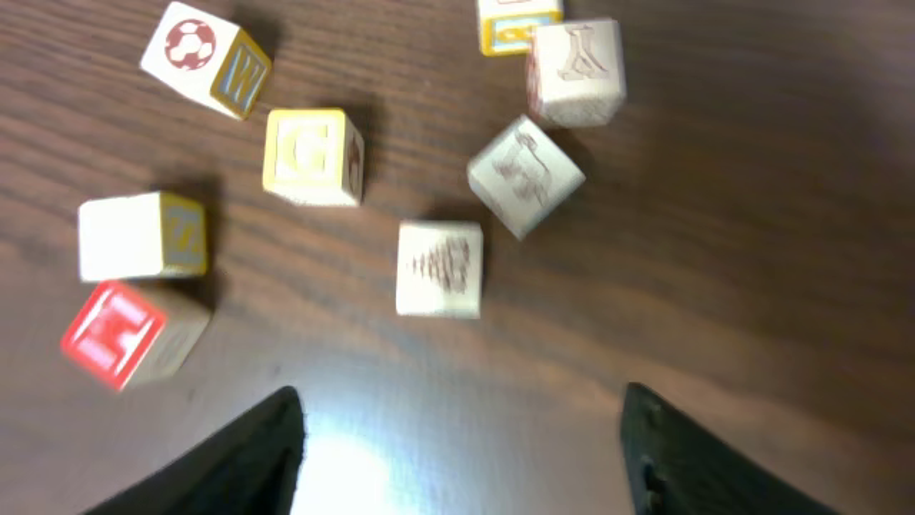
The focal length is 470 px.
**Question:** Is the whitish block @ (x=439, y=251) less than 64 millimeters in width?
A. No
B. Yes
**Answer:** B. Yes

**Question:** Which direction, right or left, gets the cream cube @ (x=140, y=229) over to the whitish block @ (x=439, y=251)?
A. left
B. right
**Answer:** B. right

